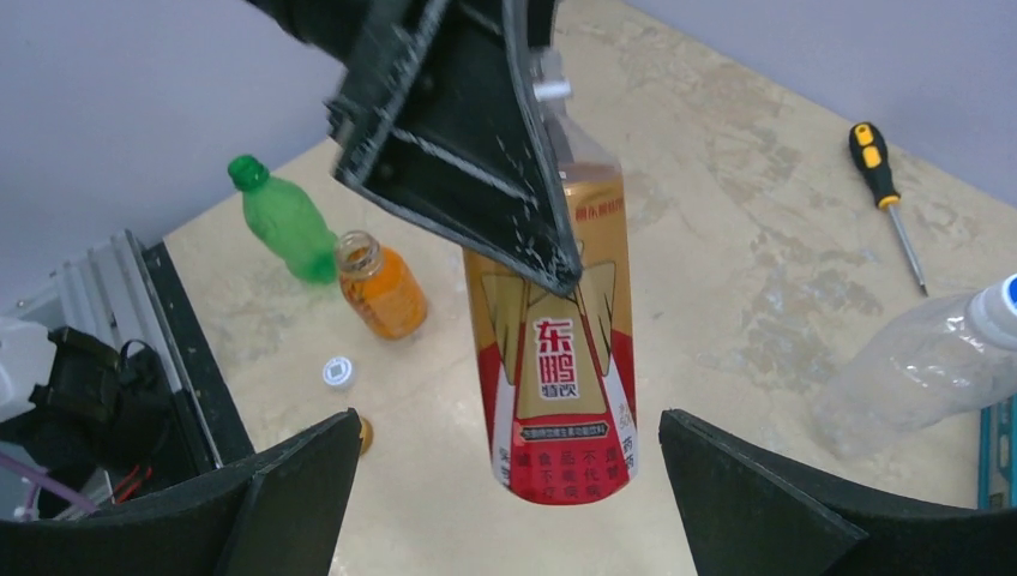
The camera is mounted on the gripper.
If the arm carries something sideways from the dark green cap @ (248, 173) to the white cap @ (993, 303), which direction does it move across the picture, left or right?
right
Using a heat-style depth colormap where near is light and far is dark, would the white cap @ (993, 303) or the small orange bottle @ (383, 293) be the lighter patch? Answer the white cap @ (993, 303) or the small orange bottle @ (383, 293).
the white cap
Scanning the image column by column from left to right, which do you reach first, the small orange bottle @ (383, 293) or the white cap @ (993, 303)?
the small orange bottle
